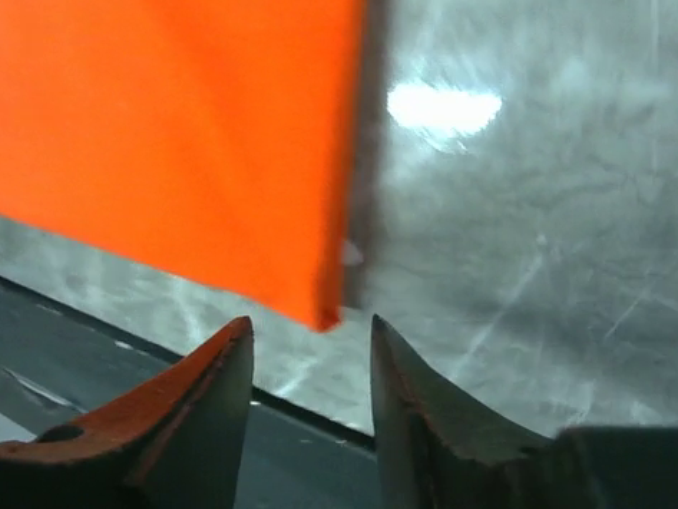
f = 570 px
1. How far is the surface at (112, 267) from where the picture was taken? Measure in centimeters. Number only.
24.8
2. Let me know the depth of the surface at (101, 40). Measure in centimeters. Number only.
18.3
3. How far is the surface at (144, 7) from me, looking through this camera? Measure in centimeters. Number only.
16.8
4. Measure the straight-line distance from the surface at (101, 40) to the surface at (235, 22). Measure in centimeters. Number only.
5.8
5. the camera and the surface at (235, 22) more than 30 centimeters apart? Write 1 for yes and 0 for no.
0
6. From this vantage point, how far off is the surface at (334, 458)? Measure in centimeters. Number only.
22.0
